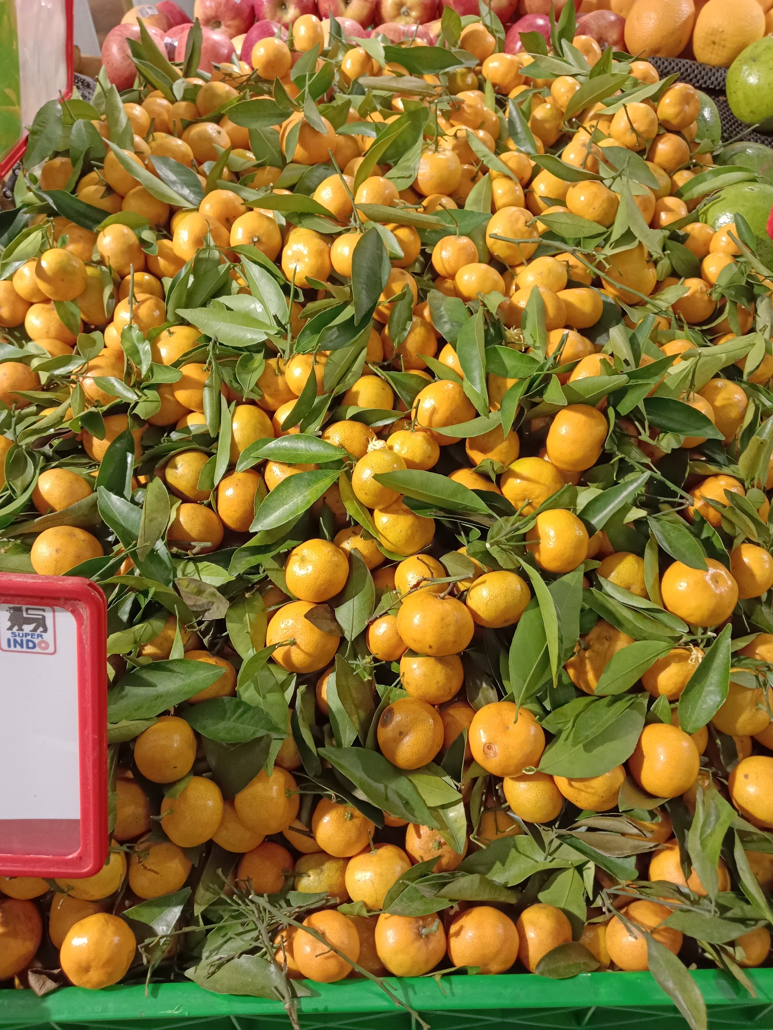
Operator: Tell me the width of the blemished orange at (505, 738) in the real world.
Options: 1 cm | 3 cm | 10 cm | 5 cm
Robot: 5 cm
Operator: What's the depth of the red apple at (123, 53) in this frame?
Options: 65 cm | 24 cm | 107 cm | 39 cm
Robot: 107 cm
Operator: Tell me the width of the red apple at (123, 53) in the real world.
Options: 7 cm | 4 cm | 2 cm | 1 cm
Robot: 7 cm
